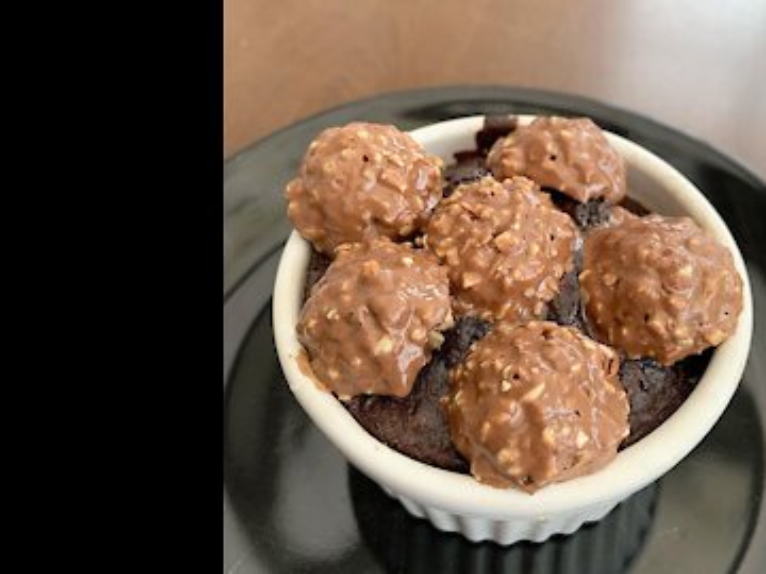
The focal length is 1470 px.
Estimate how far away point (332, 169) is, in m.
0.299
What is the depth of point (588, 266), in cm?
30.0
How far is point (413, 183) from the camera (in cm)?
30.5
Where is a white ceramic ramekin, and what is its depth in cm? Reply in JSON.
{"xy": [562, 496], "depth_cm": 28.1}
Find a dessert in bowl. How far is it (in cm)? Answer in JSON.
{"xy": [507, 317], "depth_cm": 29.4}
